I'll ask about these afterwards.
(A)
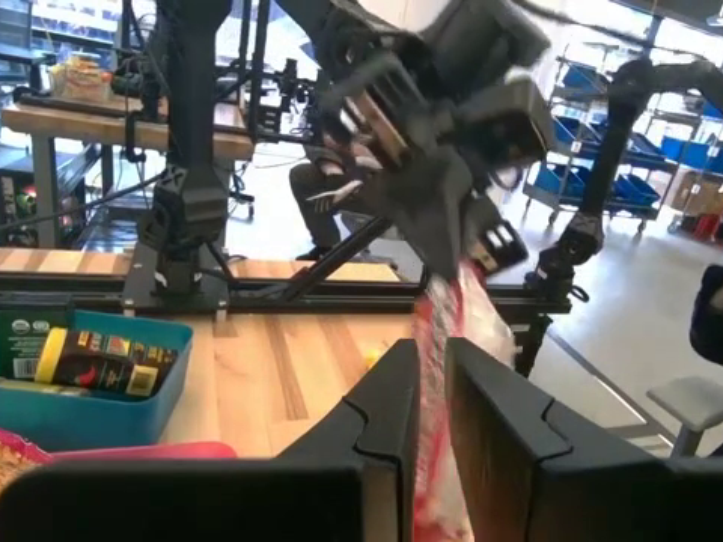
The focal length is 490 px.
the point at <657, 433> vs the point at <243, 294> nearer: The point at <243, 294>.
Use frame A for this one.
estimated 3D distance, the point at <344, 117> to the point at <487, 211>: 11.2cm.
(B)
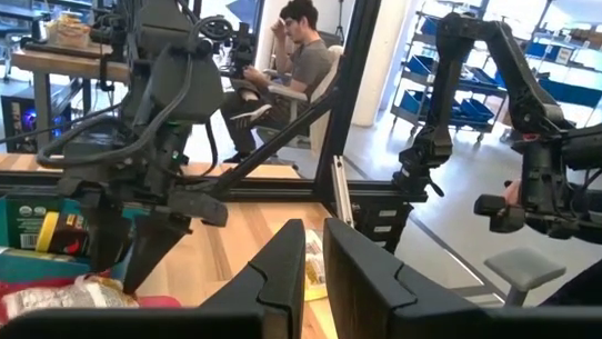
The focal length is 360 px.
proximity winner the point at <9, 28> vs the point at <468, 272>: The point at <468, 272>.
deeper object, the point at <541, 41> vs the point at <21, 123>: The point at <541, 41>.
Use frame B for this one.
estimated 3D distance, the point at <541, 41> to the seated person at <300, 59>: 409.8cm.
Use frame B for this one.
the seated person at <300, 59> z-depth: 220.7cm.
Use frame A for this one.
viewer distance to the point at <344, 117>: 27.9cm.
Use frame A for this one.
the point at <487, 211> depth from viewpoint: 31.9cm.
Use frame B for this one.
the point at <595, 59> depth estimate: 456.0cm.
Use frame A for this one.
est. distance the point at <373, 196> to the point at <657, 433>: 235.2cm.
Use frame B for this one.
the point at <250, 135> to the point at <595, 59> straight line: 467.3cm.
